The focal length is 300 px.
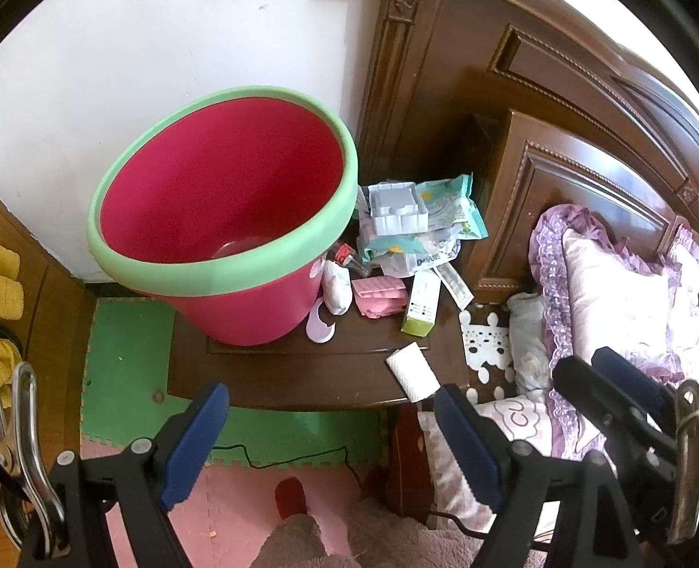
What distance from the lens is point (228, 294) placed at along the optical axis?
182 millimetres

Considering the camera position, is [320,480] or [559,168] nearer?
[559,168]

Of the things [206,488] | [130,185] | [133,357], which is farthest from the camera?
[133,357]

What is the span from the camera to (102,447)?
0.638 meters

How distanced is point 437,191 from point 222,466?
3.027 ft

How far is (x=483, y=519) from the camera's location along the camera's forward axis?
36.1 cm

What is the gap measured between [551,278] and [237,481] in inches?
38.47

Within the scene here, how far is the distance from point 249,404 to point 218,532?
696mm

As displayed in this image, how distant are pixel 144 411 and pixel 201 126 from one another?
0.916 m

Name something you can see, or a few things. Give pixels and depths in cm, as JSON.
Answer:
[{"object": "nightstand", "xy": [294, 366], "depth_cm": 40.4}, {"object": "bin", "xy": [226, 217], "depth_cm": 40.5}]

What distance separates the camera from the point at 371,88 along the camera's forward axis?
443 millimetres

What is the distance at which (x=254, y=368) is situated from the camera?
393 mm

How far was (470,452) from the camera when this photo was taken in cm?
8.6

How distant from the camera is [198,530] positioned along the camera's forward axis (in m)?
0.595

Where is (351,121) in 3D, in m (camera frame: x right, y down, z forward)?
(0.007, -0.323, 0.526)

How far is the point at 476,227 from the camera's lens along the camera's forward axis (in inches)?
16.25

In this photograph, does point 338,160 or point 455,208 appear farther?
point 455,208

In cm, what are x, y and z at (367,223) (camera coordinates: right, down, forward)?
(2.9, -9.4, 45.5)
